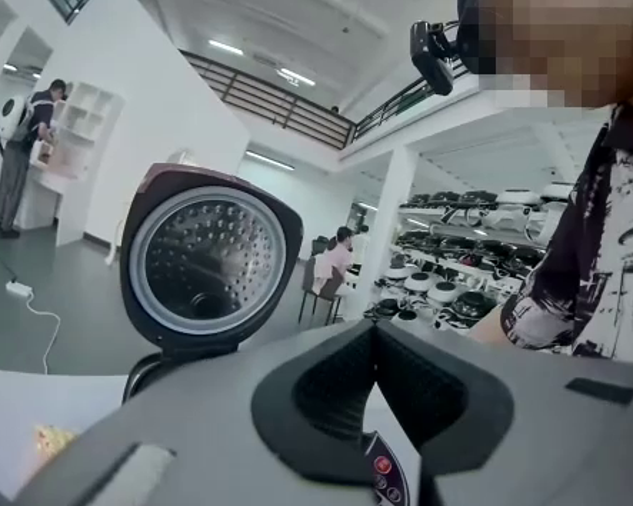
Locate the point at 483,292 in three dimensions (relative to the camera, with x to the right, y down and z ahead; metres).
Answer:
(1.175, 0.334, 1.276)

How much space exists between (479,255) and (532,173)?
197.1 centimetres

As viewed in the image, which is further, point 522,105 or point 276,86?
point 276,86

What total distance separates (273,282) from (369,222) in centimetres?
619.1

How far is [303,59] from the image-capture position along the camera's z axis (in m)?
5.251

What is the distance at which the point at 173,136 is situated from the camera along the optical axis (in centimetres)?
240.9

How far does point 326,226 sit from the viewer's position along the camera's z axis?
5.911m

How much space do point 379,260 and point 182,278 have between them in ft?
7.220

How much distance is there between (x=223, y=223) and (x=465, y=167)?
3437mm

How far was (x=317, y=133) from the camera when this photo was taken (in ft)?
14.249

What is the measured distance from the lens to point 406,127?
2163 millimetres

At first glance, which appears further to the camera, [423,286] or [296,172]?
[296,172]

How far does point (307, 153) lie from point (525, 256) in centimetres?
426.2

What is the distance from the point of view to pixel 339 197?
583.3 cm

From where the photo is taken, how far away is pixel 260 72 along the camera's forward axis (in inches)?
238.10

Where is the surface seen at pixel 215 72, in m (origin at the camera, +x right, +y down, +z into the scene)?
(-2.354, -3.591, 3.550)

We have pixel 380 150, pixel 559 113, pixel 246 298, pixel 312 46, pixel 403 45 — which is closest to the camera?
pixel 246 298

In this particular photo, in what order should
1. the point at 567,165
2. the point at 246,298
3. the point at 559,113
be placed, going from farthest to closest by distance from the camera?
the point at 567,165 → the point at 559,113 → the point at 246,298

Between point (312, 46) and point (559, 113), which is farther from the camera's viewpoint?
point (312, 46)

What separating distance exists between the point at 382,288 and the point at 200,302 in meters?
2.058

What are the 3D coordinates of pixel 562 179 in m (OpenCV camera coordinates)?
(2.981, -0.796, 1.483)

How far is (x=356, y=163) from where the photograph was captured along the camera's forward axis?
3.486 m

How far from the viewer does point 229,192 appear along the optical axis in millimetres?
290
